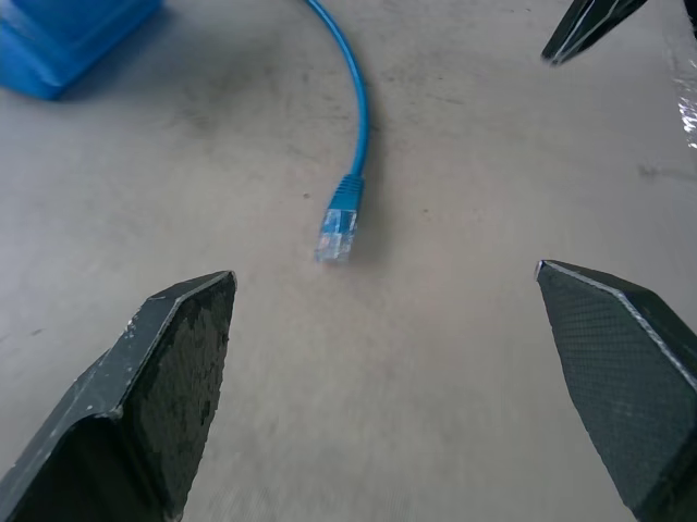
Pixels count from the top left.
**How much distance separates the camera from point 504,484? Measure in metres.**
0.120 metres

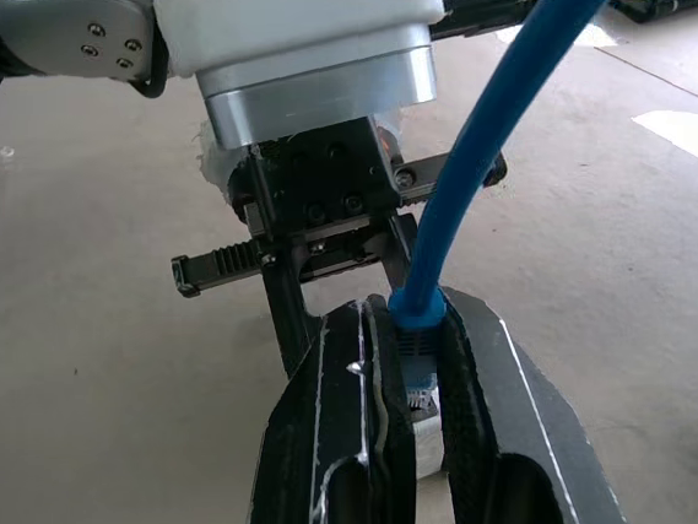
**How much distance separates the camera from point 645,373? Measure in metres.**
0.152 metres

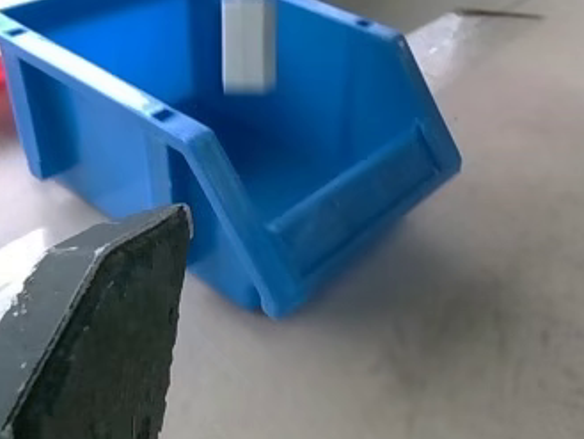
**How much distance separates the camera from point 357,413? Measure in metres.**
0.212 metres

